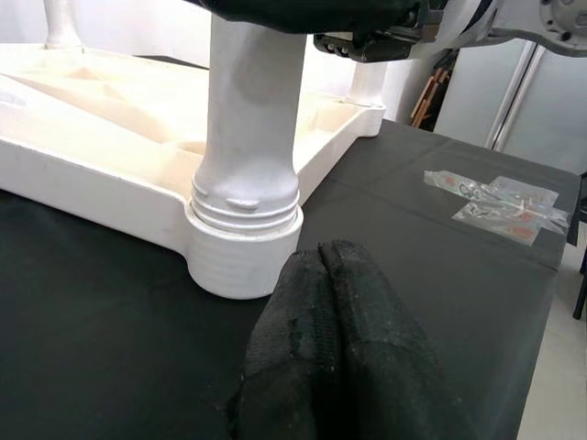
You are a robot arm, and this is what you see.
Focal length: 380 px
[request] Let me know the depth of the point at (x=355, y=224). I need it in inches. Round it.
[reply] 12 inches.
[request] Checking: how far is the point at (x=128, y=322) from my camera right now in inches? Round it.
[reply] 7 inches.
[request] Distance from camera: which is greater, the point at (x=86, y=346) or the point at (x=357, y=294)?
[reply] The point at (x=86, y=346).
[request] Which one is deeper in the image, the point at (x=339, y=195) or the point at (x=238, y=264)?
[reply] The point at (x=339, y=195).
